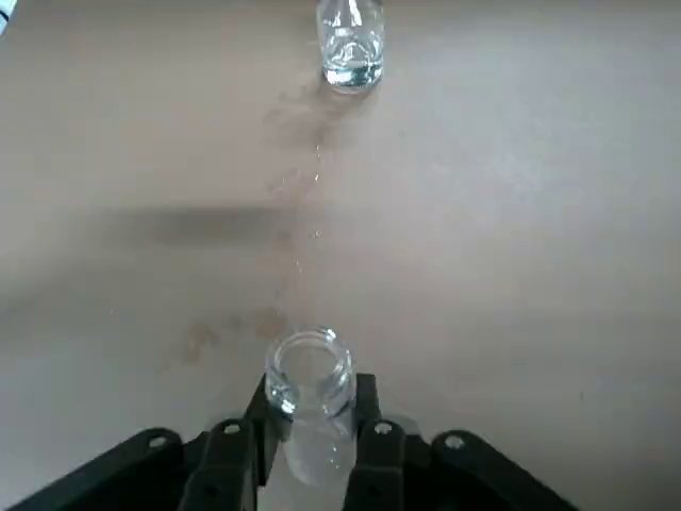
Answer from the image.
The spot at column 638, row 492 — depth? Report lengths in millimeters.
235 mm
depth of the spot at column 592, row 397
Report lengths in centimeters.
25.8 cm
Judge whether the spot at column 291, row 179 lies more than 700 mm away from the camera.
no
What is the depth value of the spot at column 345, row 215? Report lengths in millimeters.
328 mm
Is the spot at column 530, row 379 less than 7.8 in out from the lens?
no
